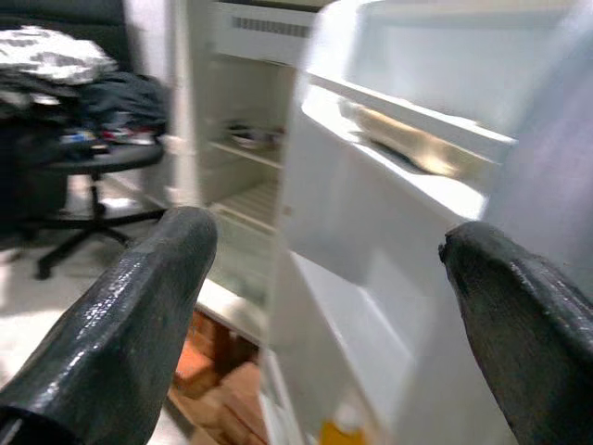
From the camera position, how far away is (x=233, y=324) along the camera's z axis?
35.60 inches

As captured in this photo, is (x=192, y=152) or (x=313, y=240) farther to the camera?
(x=192, y=152)

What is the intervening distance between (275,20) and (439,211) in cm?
59.6

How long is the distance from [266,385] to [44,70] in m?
1.15

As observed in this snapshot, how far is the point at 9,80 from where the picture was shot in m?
1.06

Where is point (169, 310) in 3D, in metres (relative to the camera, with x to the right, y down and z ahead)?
(-0.024, 0.017, 0.071)

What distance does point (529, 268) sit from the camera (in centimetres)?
7.1

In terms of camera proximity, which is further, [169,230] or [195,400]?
[195,400]

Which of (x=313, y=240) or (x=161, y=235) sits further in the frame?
(x=313, y=240)

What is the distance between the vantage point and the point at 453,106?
0.33 metres

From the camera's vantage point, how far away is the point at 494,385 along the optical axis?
80 millimetres

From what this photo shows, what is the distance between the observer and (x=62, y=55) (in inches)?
46.94

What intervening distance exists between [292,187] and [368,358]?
0.25 metres

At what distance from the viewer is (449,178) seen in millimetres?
267

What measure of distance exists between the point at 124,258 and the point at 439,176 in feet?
0.81

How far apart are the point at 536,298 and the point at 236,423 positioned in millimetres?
882

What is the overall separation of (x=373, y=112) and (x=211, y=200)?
675 millimetres

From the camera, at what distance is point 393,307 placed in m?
0.41

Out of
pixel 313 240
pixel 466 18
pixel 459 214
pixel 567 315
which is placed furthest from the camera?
pixel 313 240

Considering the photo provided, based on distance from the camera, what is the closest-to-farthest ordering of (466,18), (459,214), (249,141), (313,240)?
(459,214) → (466,18) → (313,240) → (249,141)

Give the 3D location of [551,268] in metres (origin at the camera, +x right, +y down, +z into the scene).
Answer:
(0.051, 0.010, 0.072)

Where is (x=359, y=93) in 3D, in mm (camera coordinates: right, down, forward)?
(65, -128, 375)

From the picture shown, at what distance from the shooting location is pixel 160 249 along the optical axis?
0.07 metres
